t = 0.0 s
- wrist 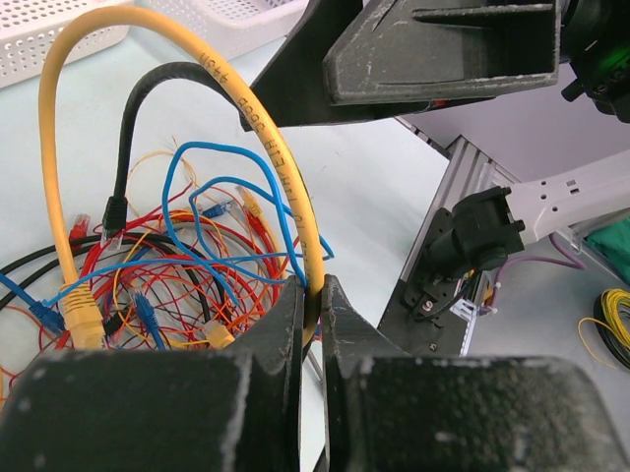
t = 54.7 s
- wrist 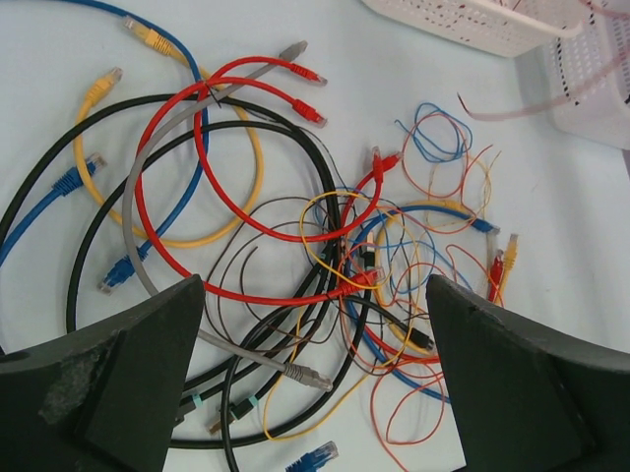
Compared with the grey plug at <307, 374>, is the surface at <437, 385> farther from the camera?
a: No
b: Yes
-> b
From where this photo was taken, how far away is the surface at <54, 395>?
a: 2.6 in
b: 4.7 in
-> a
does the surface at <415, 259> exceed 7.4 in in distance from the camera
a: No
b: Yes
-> b
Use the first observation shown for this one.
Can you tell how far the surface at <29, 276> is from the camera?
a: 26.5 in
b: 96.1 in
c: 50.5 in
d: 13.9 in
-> d
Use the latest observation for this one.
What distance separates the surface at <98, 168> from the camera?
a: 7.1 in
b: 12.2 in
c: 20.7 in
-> b
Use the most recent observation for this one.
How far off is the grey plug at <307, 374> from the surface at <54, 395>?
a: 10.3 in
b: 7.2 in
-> a
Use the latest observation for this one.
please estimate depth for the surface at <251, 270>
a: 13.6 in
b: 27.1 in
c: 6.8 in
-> a
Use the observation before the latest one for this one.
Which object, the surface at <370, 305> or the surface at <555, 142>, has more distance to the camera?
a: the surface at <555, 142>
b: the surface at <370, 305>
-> a
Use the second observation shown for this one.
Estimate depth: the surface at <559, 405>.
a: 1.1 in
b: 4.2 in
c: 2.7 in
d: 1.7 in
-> c
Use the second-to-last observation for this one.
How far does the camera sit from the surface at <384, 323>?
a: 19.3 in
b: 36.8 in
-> a
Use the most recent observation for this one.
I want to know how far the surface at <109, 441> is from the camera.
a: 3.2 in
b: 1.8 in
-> a
